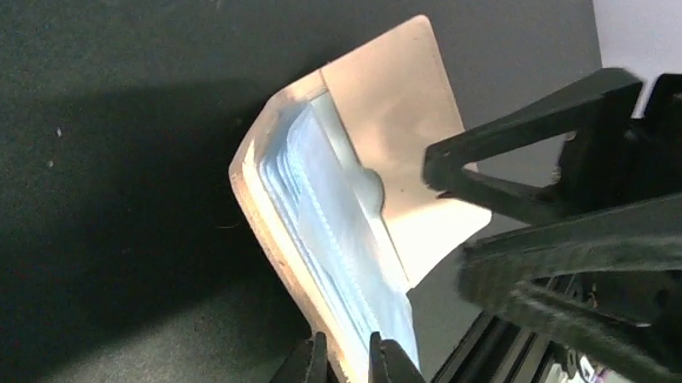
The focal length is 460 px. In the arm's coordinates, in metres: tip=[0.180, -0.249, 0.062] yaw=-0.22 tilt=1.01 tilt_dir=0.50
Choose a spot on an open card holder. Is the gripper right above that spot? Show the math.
Open card holder: at (403, 118)
Going straight down, the gripper lands at: (328, 359)
Offset right in the image ~ 0.076 m
Offset up in the image ~ 0.081 m
Image right, in the arm's axes = (cos(yaw), sin(yaw)) = (cos(-0.22), sin(-0.22)) = (0.976, -0.218)
Image up, in the arm's axes = (-sin(yaw), cos(yaw)) = (0.218, 0.976)
Move = offset right * image right + offset up * image up = 0.076 * (0.976, -0.218) + 0.081 * (0.218, 0.976) = (0.092, 0.062) m
Goal = tip + move = (0.180, -0.249) + (0.092, 0.062) = (0.272, -0.187) m
Length of the move = sqrt(0.092**2 + 0.062**2) = 0.111 m
Lined up (within 0.02 m)? 0.111 >= 0.02, so no
